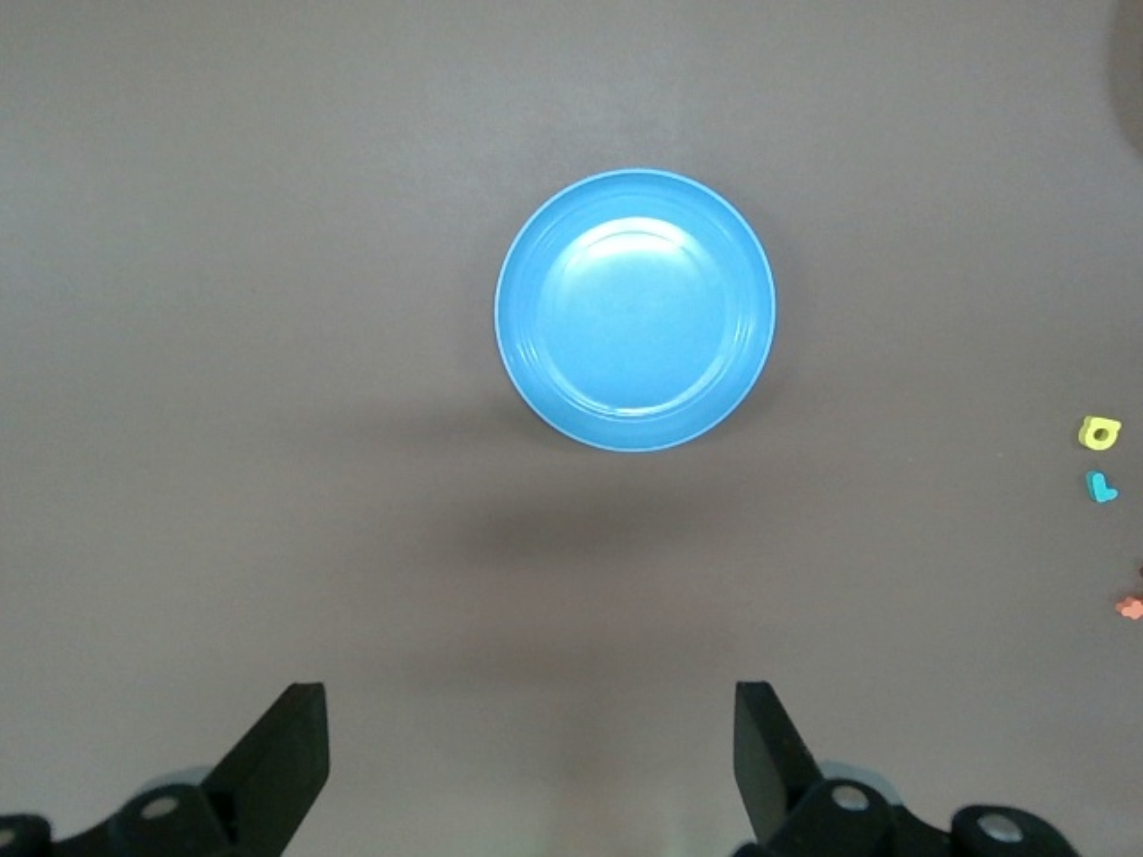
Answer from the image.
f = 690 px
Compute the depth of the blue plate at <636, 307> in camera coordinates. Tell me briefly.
Estimated at 0.505 meters.

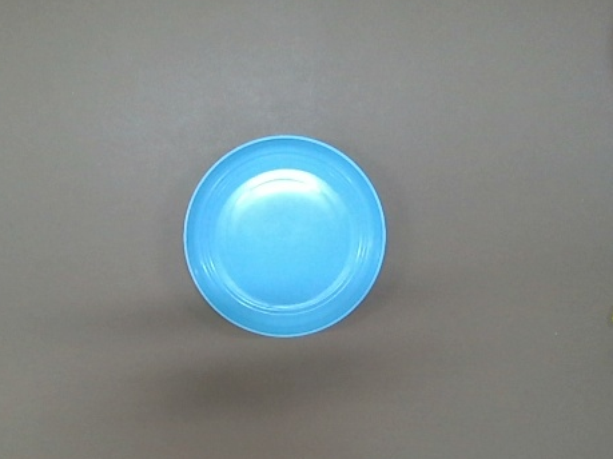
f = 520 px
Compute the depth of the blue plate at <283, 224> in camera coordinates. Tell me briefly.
Estimated at 0.524 meters.

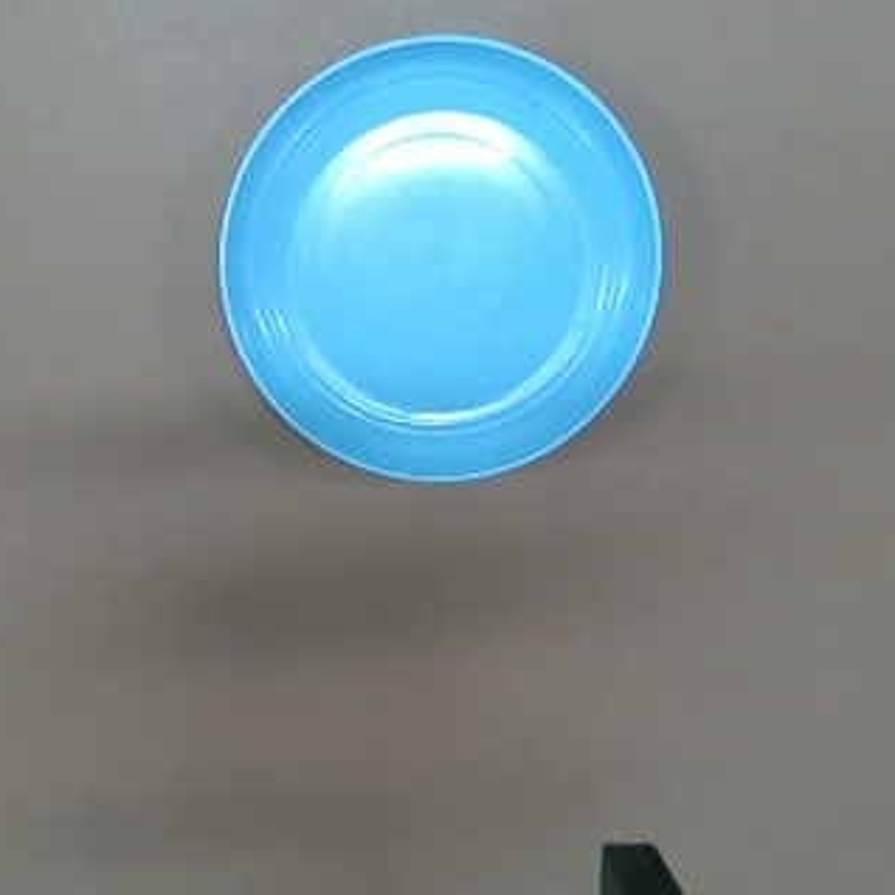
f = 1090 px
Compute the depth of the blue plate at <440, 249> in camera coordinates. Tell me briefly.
Estimated at 0.505 meters.

